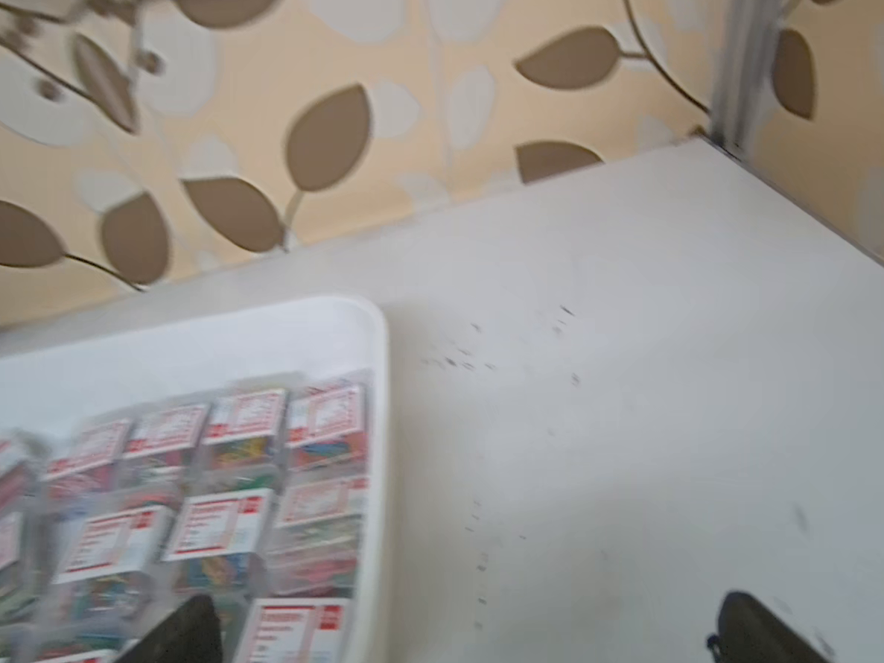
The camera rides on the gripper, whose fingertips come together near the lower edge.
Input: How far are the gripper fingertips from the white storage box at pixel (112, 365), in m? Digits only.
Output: 0.351
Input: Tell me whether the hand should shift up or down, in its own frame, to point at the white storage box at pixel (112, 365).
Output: down
